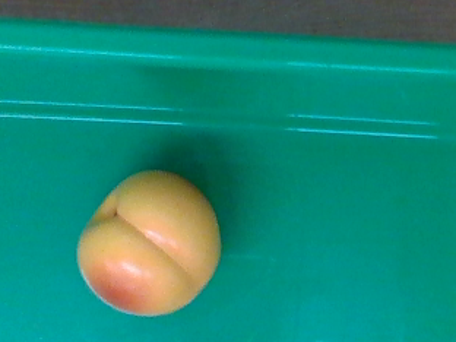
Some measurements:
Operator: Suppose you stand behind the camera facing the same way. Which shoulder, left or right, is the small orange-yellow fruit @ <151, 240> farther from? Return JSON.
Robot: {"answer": "right"}
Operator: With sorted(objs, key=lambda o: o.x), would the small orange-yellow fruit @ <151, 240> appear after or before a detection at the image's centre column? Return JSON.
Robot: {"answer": "before"}
